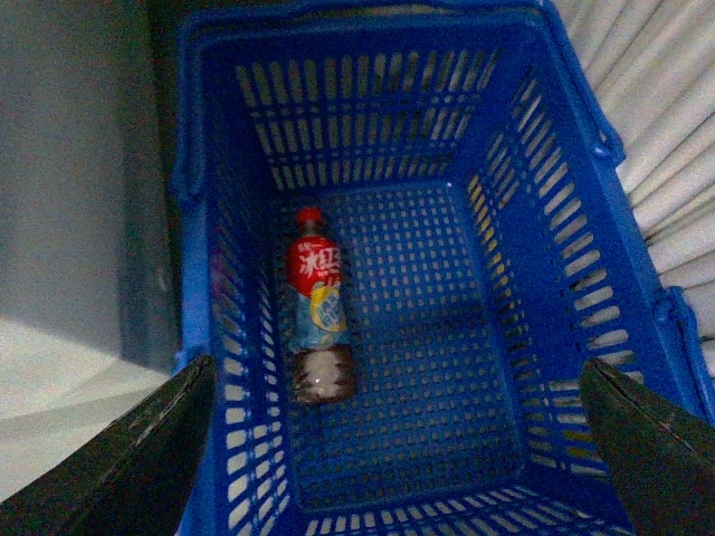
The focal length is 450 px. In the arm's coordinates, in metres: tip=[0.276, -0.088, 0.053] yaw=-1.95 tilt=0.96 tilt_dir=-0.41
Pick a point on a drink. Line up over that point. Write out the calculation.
Drink: at (315, 308)
Going straight down, the gripper lands at: (346, 455)
Offset right in the image ≈ -0.037 m
Offset up in the image ≈ 0.145 m
Image right, in the arm's axes = (cos(yaw), sin(yaw)) = (cos(-1.95), sin(-1.95)) = (-0.370, -0.929)
Image up, in the arm's axes = (-sin(yaw), cos(yaw)) = (0.929, -0.370)
Move = offset right * image right + offset up * image up = -0.037 * (-0.370, -0.929) + 0.145 * (0.929, -0.370) = (0.148, -0.019) m
Target = tip + move = (0.276, -0.088) + (0.148, -0.019) = (0.424, -0.107) m
Length of the move = sqrt(0.148^2 + (-0.019)^2) = 0.149 m
Lined up already (within 0.02 m)? 0.149 >= 0.02, so no
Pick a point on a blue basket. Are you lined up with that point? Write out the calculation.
Blue basket: at (536, 280)
Going straight down, the gripper lands at: (346, 455)
Offset right in the image ≈ 0.186 m
Offset up in the image ≈ 0.161 m
Image right, in the arm's axes = (cos(yaw), sin(yaw)) = (cos(-1.95), sin(-1.95)) = (-0.370, -0.929)
Image up, in the arm's axes = (-sin(yaw), cos(yaw)) = (0.929, -0.370)
Move = offset right * image right + offset up * image up = 0.186 * (-0.370, -0.929) + 0.161 * (0.929, -0.370) = (0.081, -0.232) m
Target = tip + move = (0.276, -0.088) + (0.081, -0.232) = (0.357, -0.320) m
Length of the move = sqrt(0.081^2 + (-0.232)^2) = 0.246 m
Lined up (within 0.02 m)? 0.246 >= 0.02, so no
